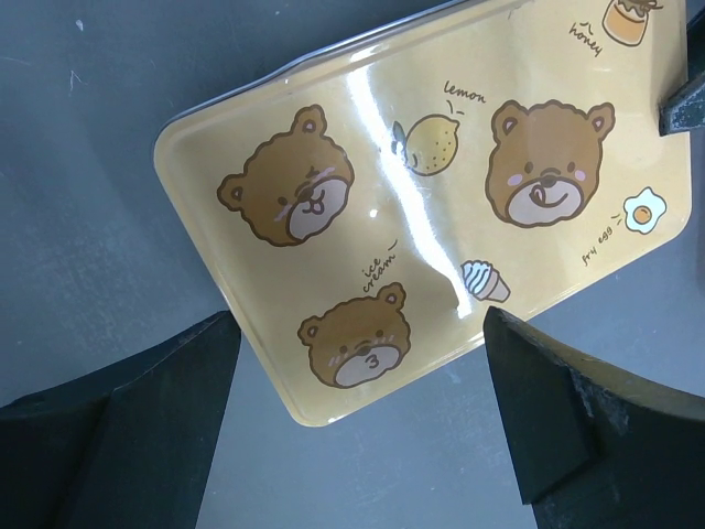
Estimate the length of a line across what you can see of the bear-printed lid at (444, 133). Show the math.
Physical span ≈ 11.7 cm
Edges: (390, 27), (537, 313)
Span in pixels = √((537 - 390)² + (313 - 27)²) = 322 px
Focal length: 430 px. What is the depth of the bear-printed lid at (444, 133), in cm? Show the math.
Depth = focal length · physical span / span in pixels = 430 · 11.7 / 322 = 15.6 cm
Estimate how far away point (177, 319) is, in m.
0.19
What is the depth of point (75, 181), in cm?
16.0
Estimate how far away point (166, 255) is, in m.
0.18
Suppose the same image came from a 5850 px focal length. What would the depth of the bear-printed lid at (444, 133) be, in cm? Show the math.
Depth = focal length · physical span / span in pixels = 5850 · 11.7 / 322 = 212.6 cm
